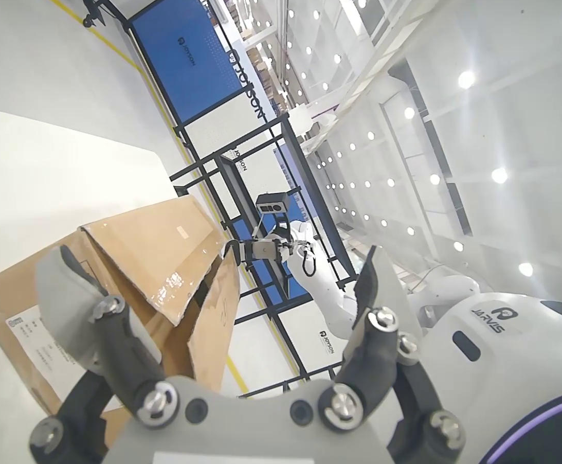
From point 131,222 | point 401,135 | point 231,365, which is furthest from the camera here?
point 401,135

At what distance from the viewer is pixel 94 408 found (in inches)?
2.59

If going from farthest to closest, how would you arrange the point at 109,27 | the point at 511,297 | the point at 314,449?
the point at 109,27, the point at 511,297, the point at 314,449

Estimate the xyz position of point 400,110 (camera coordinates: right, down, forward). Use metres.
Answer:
(2.472, -2.515, 5.354)

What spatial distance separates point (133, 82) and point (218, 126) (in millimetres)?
1057

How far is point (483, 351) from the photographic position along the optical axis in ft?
1.277

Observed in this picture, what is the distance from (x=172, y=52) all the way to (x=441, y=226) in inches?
225.17

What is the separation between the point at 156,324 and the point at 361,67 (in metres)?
6.073

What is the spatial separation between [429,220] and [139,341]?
21.241 ft

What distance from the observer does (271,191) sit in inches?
128.12

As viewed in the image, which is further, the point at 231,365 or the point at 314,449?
the point at 231,365

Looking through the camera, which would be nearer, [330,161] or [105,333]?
[105,333]

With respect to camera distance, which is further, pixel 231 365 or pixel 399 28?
pixel 399 28

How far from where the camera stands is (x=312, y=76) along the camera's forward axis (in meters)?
5.551

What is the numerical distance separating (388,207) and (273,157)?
14.031 feet

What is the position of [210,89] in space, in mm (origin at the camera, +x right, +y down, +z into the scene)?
(-885, -1806, 3032)

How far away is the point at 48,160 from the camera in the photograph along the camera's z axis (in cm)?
34.7

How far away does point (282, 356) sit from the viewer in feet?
10.602

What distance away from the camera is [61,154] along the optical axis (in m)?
0.382

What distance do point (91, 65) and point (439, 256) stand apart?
6524mm

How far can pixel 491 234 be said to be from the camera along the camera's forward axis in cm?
455.8

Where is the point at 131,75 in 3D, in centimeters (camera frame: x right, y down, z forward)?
(-160.8, -171.4, 246.1)

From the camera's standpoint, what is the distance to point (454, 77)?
4233mm
